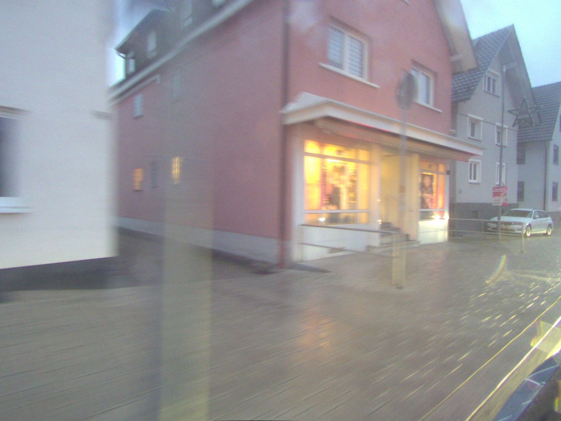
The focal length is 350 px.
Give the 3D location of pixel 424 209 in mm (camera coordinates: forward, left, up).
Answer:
(12468, -4968, 43)

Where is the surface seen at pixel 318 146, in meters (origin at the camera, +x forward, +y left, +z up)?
(8.77, -0.95, 1.54)

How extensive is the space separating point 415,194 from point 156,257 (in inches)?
333

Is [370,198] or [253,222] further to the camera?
[370,198]

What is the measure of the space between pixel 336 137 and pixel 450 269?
13.1 feet

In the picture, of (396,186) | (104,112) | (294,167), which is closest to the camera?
(104,112)

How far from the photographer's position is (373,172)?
33.6ft

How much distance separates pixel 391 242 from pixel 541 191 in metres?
23.4

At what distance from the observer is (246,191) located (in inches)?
377

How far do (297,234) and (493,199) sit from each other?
1746 centimetres

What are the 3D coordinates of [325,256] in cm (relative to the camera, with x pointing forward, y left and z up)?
(884, -112, -112)

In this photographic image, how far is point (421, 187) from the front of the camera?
12.4m

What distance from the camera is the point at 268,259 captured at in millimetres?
8914

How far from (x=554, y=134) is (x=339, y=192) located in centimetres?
2540

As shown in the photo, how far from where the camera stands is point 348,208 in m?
9.61

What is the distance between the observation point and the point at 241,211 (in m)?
9.76

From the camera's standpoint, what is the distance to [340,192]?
9.42 meters

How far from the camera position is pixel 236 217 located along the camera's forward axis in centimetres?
991

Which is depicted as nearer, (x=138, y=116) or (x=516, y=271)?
(x=138, y=116)

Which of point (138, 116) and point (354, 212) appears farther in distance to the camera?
point (354, 212)

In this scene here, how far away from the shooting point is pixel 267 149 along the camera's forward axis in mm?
8884

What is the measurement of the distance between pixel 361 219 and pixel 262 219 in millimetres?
3098

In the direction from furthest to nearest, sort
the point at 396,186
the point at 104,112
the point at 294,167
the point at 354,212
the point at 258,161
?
the point at 396,186
the point at 354,212
the point at 258,161
the point at 294,167
the point at 104,112
